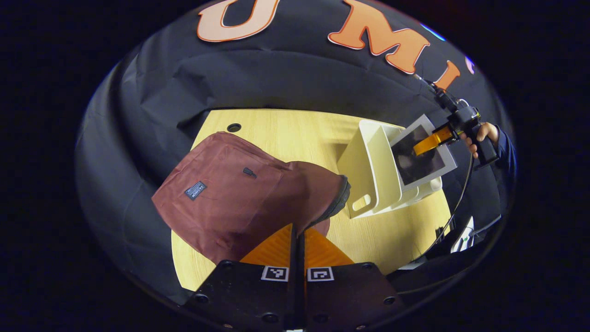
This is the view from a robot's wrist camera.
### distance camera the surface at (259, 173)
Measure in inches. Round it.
14 in

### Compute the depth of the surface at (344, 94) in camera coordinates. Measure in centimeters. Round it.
49 cm

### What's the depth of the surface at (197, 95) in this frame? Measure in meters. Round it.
0.42 m

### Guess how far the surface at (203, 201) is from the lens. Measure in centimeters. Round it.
29 cm

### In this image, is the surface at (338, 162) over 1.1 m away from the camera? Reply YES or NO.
NO

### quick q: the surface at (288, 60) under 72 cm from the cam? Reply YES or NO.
YES

